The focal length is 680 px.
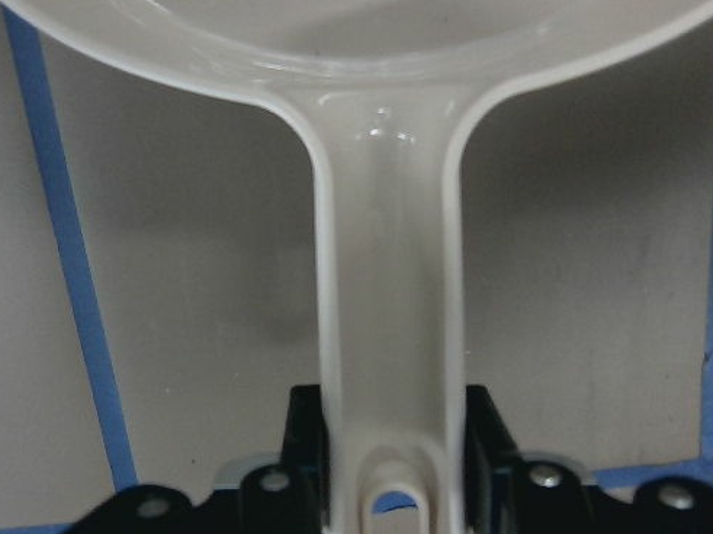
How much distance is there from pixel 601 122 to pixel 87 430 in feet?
0.730

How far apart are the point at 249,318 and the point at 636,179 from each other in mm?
149

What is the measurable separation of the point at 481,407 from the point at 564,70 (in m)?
0.071

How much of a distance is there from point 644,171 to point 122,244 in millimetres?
187

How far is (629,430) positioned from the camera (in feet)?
0.899

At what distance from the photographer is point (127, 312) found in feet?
0.817

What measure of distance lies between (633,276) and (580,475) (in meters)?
0.158

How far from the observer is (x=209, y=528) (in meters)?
0.105

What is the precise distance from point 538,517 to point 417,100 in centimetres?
8.8

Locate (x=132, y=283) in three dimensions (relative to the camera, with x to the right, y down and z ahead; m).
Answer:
(-0.081, 0.006, 0.246)

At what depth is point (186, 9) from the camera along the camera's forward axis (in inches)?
7.43

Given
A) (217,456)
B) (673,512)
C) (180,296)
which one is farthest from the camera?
(217,456)

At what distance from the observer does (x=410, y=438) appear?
0.507 feet

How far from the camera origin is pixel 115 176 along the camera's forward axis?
0.766 ft

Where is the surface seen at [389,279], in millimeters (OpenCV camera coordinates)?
(8, 3, 154)

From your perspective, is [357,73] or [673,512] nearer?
[673,512]

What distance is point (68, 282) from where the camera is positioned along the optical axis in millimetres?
244

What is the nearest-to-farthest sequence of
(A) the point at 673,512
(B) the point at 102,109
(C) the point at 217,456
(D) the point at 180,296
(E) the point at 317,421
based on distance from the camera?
(A) the point at 673,512 → (E) the point at 317,421 → (B) the point at 102,109 → (D) the point at 180,296 → (C) the point at 217,456

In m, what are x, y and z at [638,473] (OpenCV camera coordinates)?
(0.115, 0.084, 0.280)

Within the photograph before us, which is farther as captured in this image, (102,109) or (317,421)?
(102,109)

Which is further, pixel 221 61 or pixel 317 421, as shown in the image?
pixel 221 61

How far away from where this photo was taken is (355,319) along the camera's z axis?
15.3cm

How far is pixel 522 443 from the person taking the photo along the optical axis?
27.4cm
